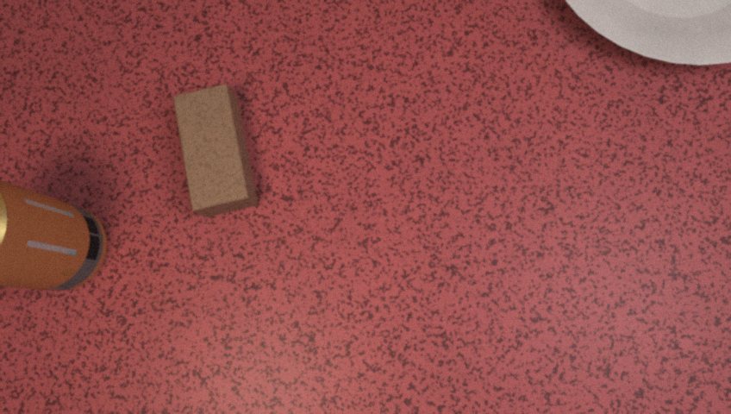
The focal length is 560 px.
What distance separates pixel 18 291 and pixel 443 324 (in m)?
0.327

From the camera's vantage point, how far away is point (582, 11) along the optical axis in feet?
1.416

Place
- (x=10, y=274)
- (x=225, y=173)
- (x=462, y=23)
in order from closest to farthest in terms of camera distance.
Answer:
(x=10, y=274)
(x=225, y=173)
(x=462, y=23)

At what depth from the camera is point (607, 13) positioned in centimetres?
43.9

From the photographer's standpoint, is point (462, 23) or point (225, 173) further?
point (462, 23)

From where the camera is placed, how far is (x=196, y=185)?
1.352 feet

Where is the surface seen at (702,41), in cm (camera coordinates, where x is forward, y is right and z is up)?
(43.0, 25.7, 12.6)

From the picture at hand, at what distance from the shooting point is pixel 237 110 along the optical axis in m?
0.444

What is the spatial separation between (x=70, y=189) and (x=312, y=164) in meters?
0.195

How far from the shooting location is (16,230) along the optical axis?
0.332m

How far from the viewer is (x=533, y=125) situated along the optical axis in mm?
439

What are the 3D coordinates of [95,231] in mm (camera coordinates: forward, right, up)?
(421, -202, -18)

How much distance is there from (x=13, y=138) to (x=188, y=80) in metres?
0.150

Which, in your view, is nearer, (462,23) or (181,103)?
(181,103)

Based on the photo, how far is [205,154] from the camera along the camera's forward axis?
0.416m

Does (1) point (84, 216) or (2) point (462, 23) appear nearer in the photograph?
(1) point (84, 216)

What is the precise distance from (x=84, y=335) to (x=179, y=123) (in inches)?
6.91

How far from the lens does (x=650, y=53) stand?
1.385 feet

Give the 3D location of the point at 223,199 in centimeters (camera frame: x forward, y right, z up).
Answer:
(40.9, -10.3, 0.5)

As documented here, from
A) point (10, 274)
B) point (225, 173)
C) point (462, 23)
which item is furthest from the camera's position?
point (462, 23)

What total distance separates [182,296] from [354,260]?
0.134 m

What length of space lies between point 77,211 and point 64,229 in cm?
3.4

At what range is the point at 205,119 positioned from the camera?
42.1 centimetres
